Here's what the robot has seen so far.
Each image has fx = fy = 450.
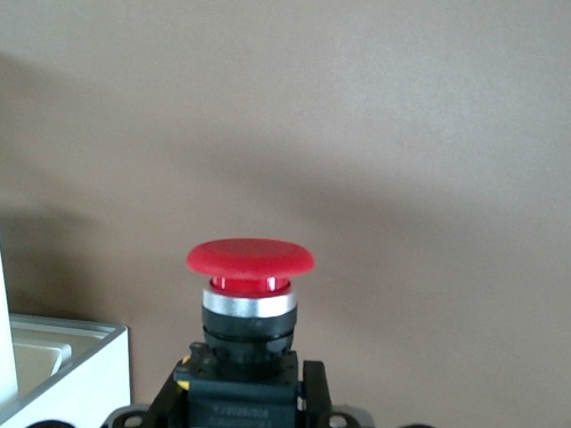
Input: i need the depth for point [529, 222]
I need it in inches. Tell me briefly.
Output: Around 15.2 inches.
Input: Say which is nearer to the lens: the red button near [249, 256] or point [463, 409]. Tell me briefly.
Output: The red button near [249, 256], by the look of it.
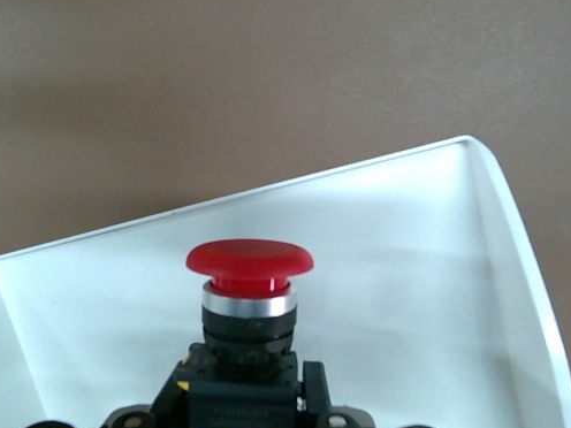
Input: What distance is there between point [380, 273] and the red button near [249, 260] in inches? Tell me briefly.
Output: About 3.6 inches.
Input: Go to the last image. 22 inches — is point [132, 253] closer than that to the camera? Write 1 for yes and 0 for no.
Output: 1
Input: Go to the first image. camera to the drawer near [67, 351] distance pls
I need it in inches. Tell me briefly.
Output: Roughly 16.1 inches.
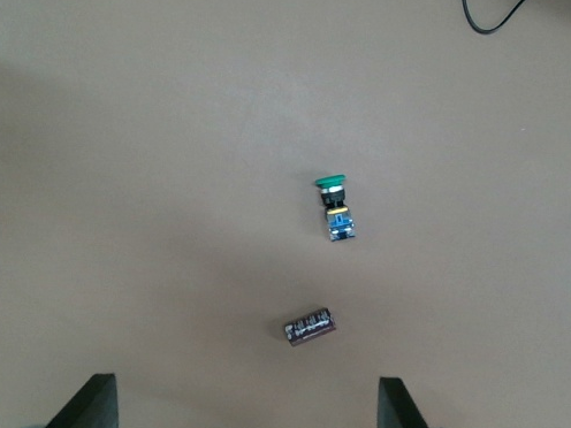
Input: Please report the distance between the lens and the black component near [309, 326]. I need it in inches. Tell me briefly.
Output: Estimated at 22.0 inches.
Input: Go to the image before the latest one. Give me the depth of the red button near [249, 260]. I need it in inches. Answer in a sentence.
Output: The red button near [249, 260] sits about 5.6 inches away.
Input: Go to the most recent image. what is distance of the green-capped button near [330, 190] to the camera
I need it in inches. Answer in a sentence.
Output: The camera is 21.4 inches from the green-capped button near [330, 190].
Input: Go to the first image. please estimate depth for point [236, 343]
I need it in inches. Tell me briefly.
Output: Close to 5.3 inches.
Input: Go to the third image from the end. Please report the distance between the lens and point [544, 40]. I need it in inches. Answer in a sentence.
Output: It's about 14.2 inches away.
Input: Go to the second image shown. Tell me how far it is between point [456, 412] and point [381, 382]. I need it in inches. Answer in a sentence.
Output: My estimate is 1.5 inches.
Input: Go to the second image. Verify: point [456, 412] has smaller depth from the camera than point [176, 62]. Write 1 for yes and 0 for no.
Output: 1
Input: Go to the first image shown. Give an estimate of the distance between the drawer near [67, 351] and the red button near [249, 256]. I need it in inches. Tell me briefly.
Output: Straight line: 13.7 inches.
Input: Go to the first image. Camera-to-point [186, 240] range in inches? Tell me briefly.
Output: Somewhere near 18.0 inches.
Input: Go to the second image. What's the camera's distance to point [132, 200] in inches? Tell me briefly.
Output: Somewhere near 14.9 inches.
